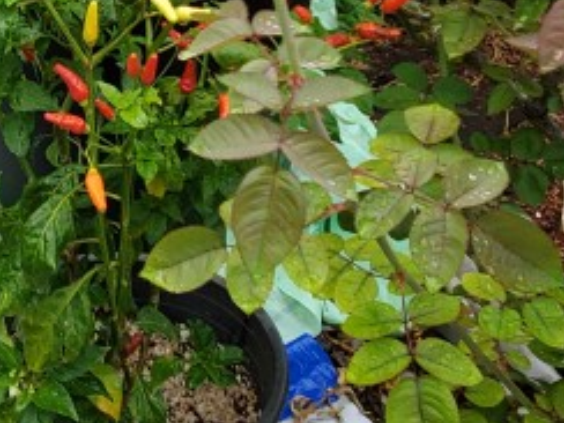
the green leaf at (x=266, y=220) tip-to-tip length (cm)	7.7
the green leaf at (x=266, y=220) width, estimated (cm)	4.0
